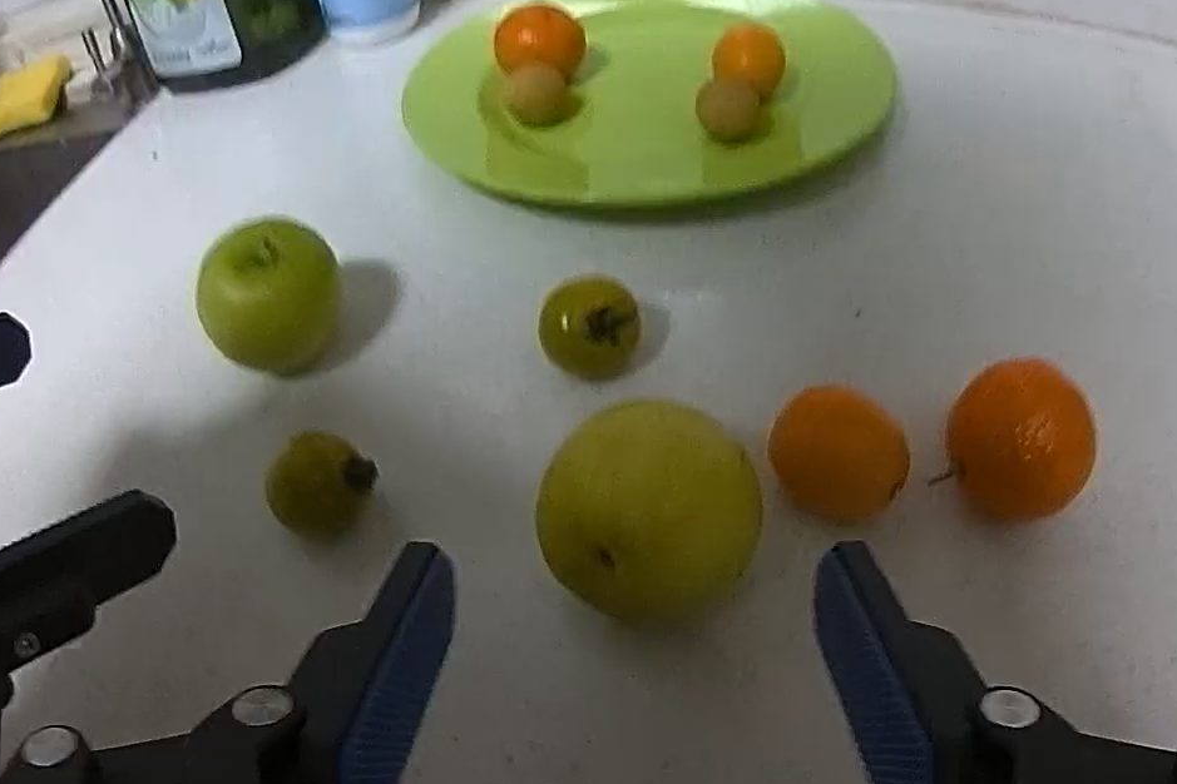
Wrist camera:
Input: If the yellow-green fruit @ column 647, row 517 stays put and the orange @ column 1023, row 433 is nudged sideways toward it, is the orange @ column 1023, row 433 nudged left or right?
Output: left
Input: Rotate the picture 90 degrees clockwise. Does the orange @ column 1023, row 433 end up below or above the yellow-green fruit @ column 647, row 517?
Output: below
